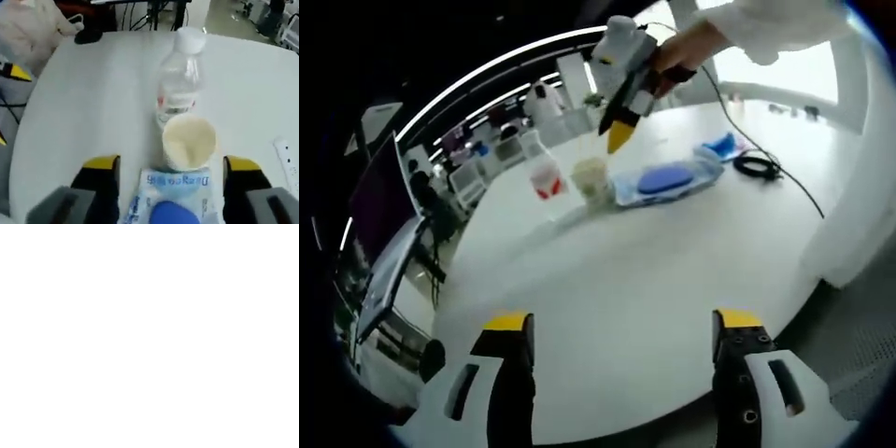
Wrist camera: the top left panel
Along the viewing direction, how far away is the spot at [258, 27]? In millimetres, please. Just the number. 2441
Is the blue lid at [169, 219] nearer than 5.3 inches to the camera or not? No
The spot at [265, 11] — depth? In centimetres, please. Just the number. 205.3
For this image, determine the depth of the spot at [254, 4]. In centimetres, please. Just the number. 252.1
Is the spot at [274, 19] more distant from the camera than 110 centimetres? Yes
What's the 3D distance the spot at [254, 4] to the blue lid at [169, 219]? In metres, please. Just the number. 4.670
